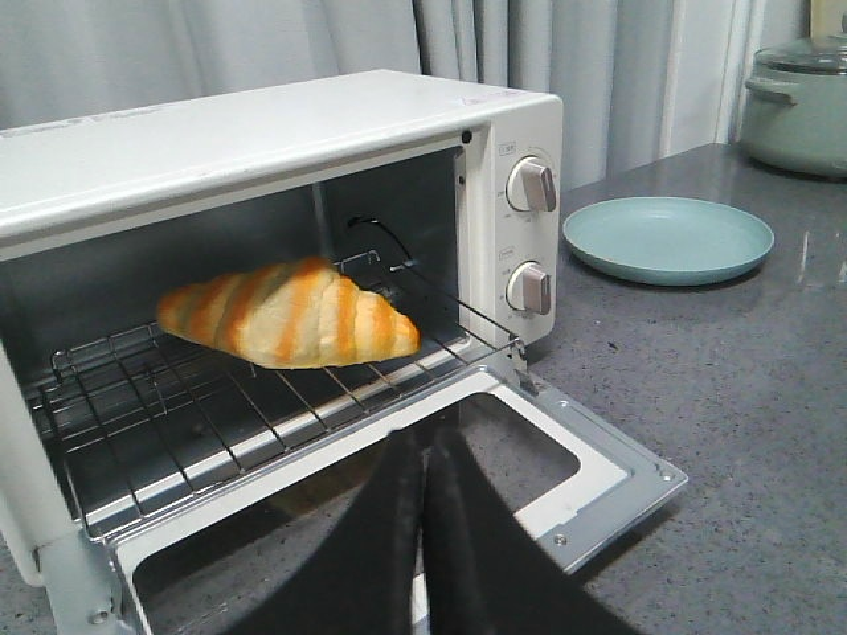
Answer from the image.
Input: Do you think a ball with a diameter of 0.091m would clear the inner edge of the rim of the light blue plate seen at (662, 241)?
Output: yes
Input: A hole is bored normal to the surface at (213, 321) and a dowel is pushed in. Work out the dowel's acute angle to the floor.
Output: approx. 29 deg
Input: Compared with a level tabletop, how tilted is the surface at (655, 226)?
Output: approx. 2 deg
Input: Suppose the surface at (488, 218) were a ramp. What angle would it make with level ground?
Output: approx. 87 deg
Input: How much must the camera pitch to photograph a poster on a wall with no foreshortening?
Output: approx. 29 deg
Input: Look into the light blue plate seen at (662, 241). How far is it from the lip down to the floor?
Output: approx. 0.018m
